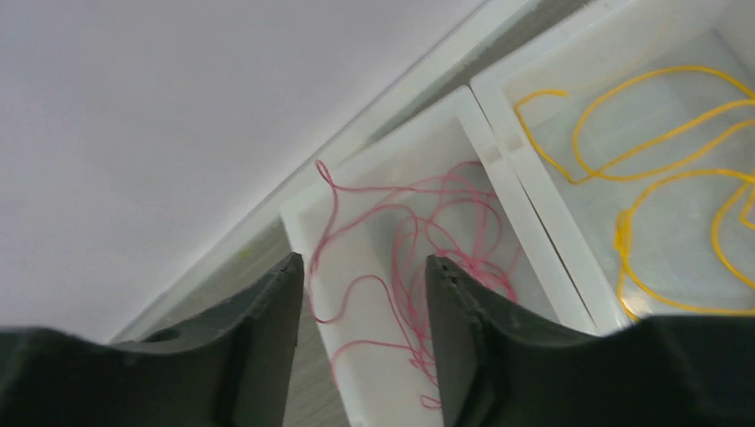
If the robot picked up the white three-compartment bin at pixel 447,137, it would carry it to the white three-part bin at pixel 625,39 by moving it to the right in the frame.
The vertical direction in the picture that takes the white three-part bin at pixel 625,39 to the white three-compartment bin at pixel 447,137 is down.
